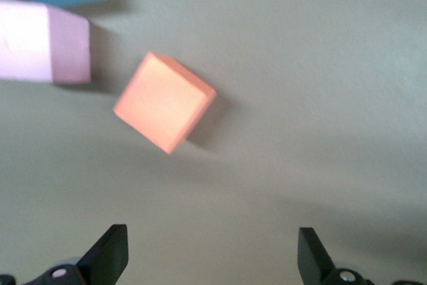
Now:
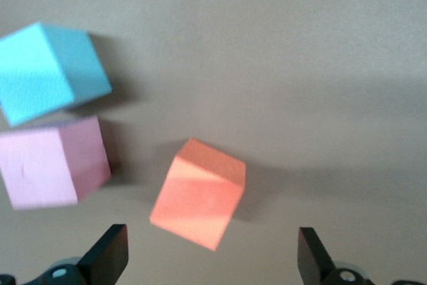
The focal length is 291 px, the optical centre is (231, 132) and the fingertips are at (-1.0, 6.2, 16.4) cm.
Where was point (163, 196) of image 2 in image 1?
[131, 90]
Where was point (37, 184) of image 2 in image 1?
[18, 56]
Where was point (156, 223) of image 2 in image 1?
[118, 116]
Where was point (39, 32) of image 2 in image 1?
out of view
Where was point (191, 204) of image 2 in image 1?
[155, 102]
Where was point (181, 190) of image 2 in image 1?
[149, 87]
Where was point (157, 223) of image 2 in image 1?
[120, 116]
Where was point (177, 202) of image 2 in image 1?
[143, 98]
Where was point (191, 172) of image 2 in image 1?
[161, 71]
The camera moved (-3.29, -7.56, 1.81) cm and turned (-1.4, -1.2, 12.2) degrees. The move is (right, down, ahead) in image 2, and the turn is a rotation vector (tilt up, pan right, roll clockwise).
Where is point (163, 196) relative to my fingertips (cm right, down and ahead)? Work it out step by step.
Same point in image 1: (131, 90)
Lens distortion: small
With the camera's turn undone = (131, 90) rotated by (1.4, 1.2, -12.2) degrees = (130, 104)
Shift in y = 104 - 196 = -92 px
Pixels from centre = 104 - 132 = -28 px
Depth = (focal length * move down - pixels from centre * move ahead) / shift = (291 * (-7.56) - (-28) * 1.81) / (-92) = (-2199.96 - (-50.68)) / (-92) = -2149.28 / (-92) = 23.4 cm
Right of the camera = (x - centre x) * depth / focal length = (163 - 231) * 23.4 / 291 = -5.5 cm
Down from the camera = (y - centre y) * depth / focal length = (196 - 132) * 23.4 / 291 = 5.1 cm
From the fingertips = (right, down, depth) - fingertips = (-5.5, 5.1, 23.4) - (-1.0, 6.2, 16.4) = (-4.5, -1.1, 7.0) cm
Between the fingers? no
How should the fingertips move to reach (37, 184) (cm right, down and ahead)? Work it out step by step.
Same point in image 1: (18, 56)
Lens distortion: small
With the camera's turn undone = (18, 56) rotated by (1.4, 1.2, -12.2) degrees = (14, 95)
Shift in y = 95 - 184 = -89 px
Pixels from centre = 95 - 132 = -37 px
Depth = (focal length * move down - pixels from centre * move ahead) / shift = (291 * (-7.56) - (-37) * 1.81) / (-89) = (-2199.96 - (-66.97)) / (-89) = -2132.99 / (-89) = 24.0 cm
Right of the camera ~ -16.2 cm
Down from the camera ~ 4.4 cm
From the fingertips = (right, down, depth) - fingertips = (-16.2, 4.4, 24.0) - (-1.0, 6.2, 16.4) = (-15.2, -1.8, 7.6) cm
Between the fingers? no
